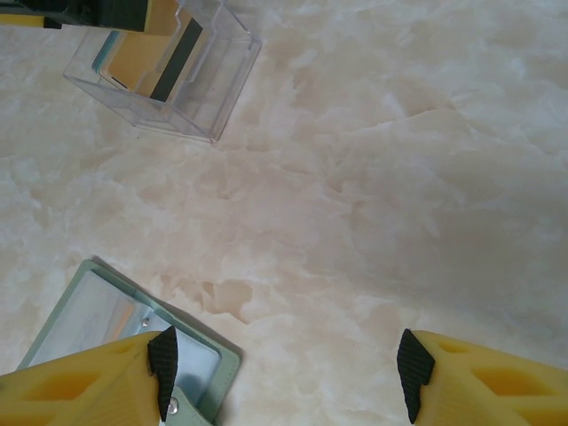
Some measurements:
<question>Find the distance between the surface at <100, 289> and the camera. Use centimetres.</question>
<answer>About 26.3 cm.</answer>
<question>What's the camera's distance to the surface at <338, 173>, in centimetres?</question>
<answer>About 25.1 cm from the camera.</answer>
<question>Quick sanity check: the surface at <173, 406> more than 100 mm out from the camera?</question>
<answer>Yes</answer>
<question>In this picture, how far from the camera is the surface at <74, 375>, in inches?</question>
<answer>Looks like 2.8 in.</answer>
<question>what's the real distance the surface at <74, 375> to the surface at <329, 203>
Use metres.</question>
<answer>About 0.195 m.</answer>
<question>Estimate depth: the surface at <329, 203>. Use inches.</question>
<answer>9.7 in from the camera.</answer>
